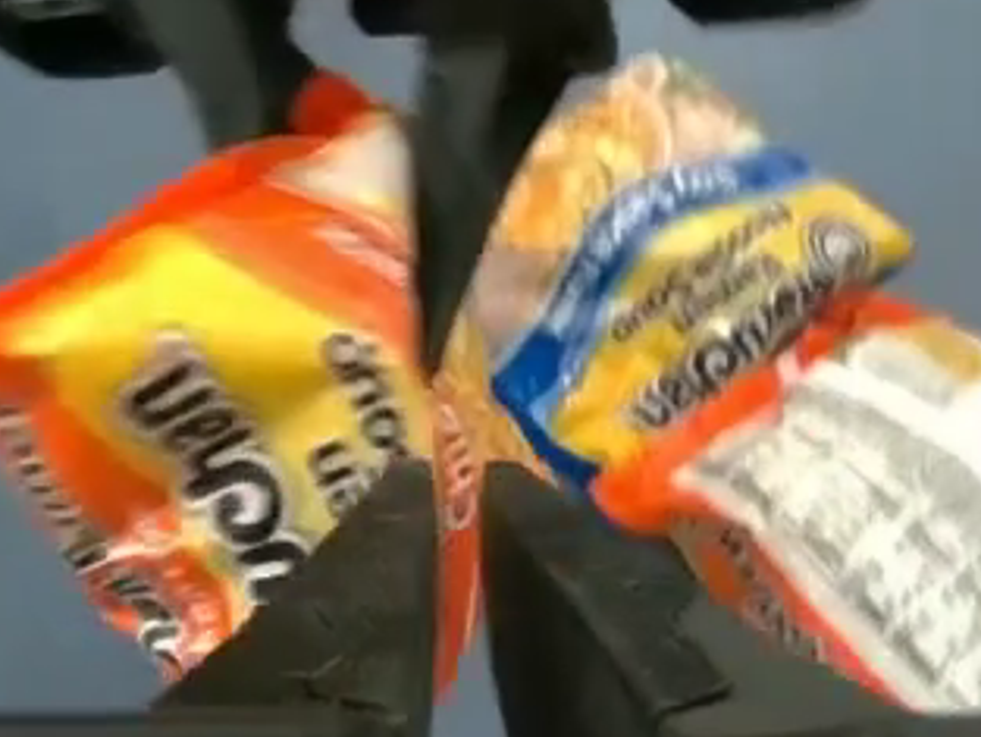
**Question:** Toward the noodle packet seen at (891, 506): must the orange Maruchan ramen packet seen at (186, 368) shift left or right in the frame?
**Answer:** right

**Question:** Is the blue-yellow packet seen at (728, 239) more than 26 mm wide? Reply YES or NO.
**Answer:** YES

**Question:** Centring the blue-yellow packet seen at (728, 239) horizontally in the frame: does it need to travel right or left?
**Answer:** left

